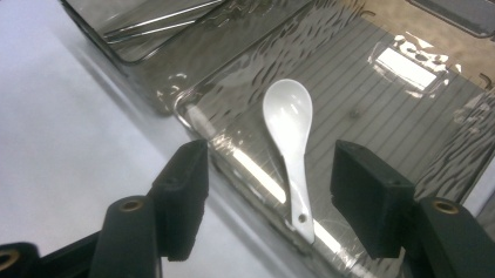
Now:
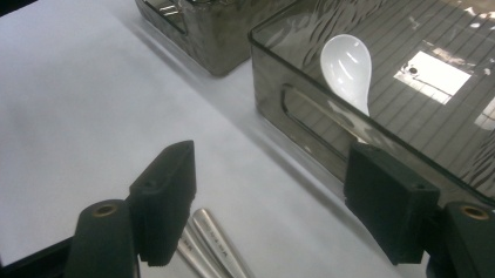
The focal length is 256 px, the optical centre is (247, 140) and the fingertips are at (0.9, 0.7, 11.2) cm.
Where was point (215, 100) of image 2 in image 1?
[159, 142]
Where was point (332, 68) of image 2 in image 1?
[274, 115]
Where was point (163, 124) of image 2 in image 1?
[106, 170]
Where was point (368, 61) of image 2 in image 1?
[310, 106]
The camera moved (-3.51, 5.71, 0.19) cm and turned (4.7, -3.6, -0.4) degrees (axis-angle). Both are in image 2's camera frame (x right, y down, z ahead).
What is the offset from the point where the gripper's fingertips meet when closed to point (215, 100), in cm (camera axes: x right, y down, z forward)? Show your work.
In image 1: (159, 142)
Lens distortion: small
Without the rotation = (159, 142) rotated by (-4.7, 3.6, 0.4) degrees = (176, 162)
Parallax in y = 162 − 100 = 62 px
Pixels from centre = 162 − 140 = 22 px
Depth = (focal length × move down − pixels from centre × move ahead) ÷ parallax = (256 × 5.71 − 22 × 0.19) ÷ 62 = (1461.76 − 4.18) ÷ 62 = 1457.58 ÷ 62 = 23.5 cm
Right of the camera = (x − centre x) × depth ÷ focal length = (215 − 247) × 23.5 ÷ 256 = -2.9 cm
Down from the camera = (y − centre y) × depth ÷ focal length = (100 − 140) × 23.5 ÷ 256 = -3.7 cm
Offset = (right, down, depth) − fingertips = (-2.9, -3.7, 23.5) − (0.9, 0.7, 11.2) = (-3.8, -4.4, 12.3) cm
If I closed now, would that point be between the fingertips? no
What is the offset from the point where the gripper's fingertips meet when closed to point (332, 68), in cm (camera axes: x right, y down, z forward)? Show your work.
In image 1: (274, 115)
Lens distortion: small
Without the rotation = (274, 115) rotated by (-4.7, 3.6, 0.4) degrees = (290, 136)
Parallax in y = 136 − 68 = 68 px
Pixels from centre = 136 − 140 = -4 px
Depth = (focal length × move down − pixels from centre × move ahead) ÷ parallax = (256 × 5.71 − (-4) × 0.19) ÷ 68 = (1461.76 − (-0.76)) ÷ 68 = 1462.52 ÷ 68 = 21.5 cm
Right of the camera = (x − centre x) × depth ÷ focal length = (332 − 247) × 21.5 ÷ 256 = 7.1 cm
Down from the camera = (y − centre y) × depth ÷ focal length = (68 − 140) × 21.5 ÷ 256 = -6.0 cm
Offset = (right, down, depth) − fingertips = (7.1, -6.0, 21.5) − (0.9, 0.7, 11.2) = (6.2, -6.7, 10.3) cm
If I closed now, would that point be between the fingertips? no
